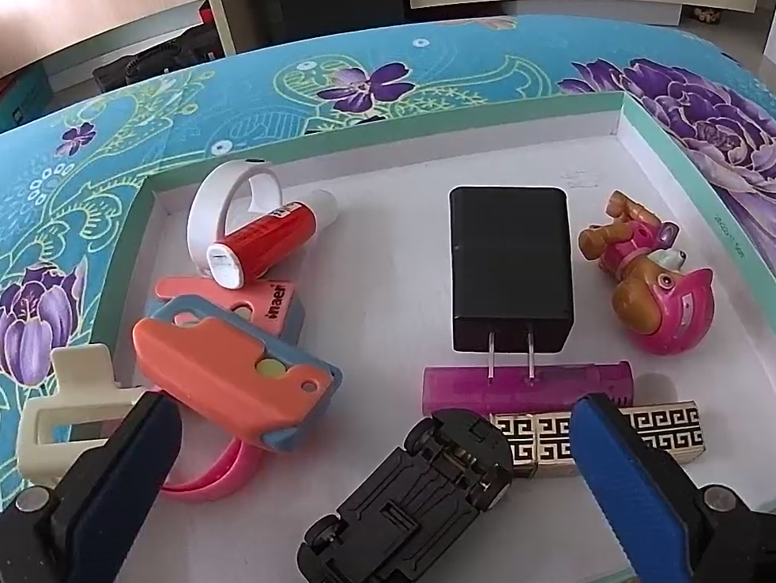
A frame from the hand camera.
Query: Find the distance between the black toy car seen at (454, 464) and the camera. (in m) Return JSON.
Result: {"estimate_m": 0.136}
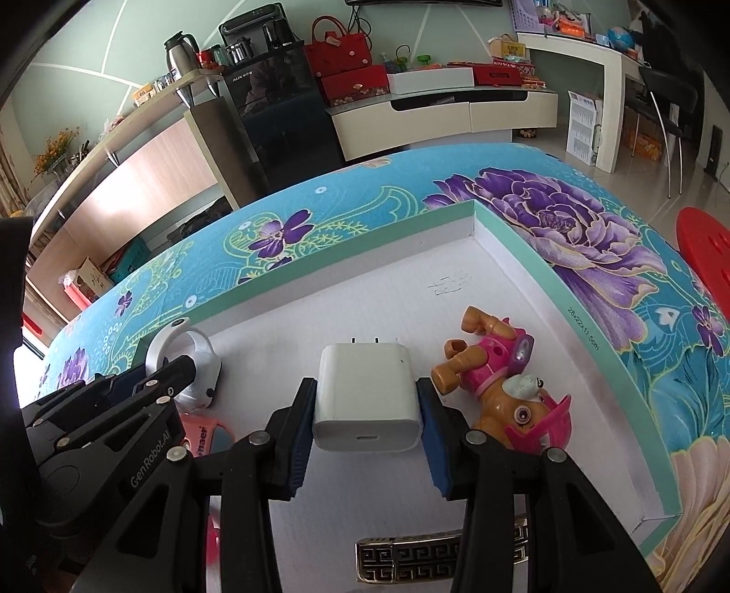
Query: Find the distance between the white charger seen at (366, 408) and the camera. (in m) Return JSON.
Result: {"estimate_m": 0.097}
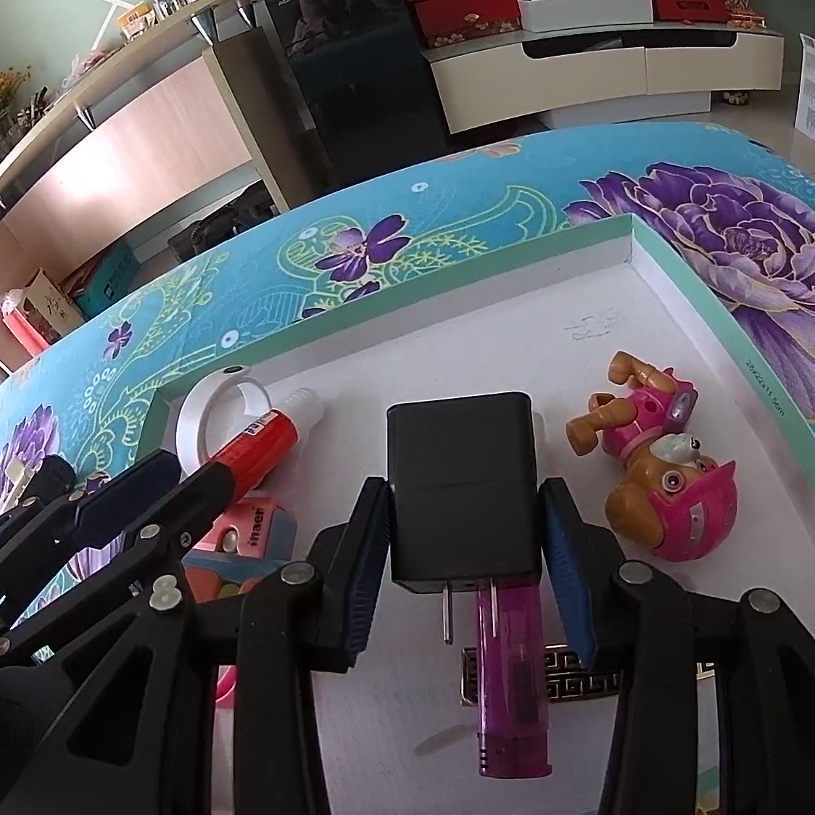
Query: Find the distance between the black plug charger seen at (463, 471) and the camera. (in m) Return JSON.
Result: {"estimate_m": 0.112}
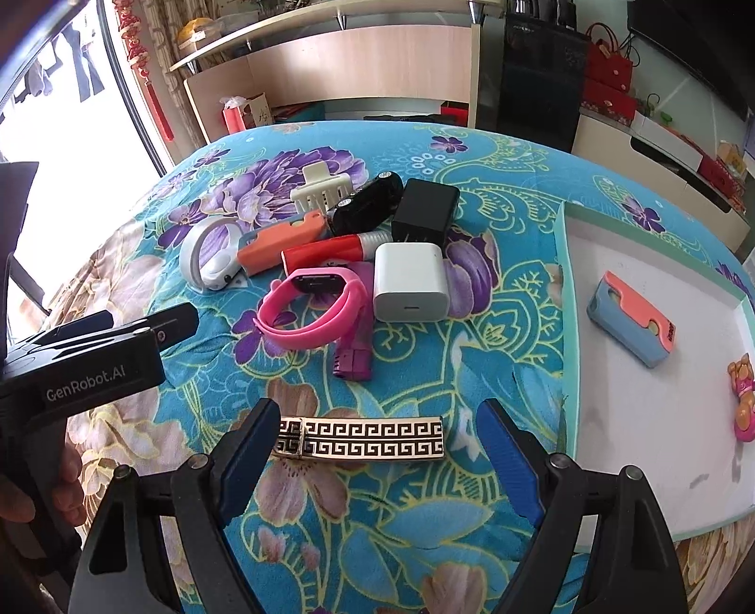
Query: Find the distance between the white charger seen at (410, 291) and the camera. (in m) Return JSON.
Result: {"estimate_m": 0.149}
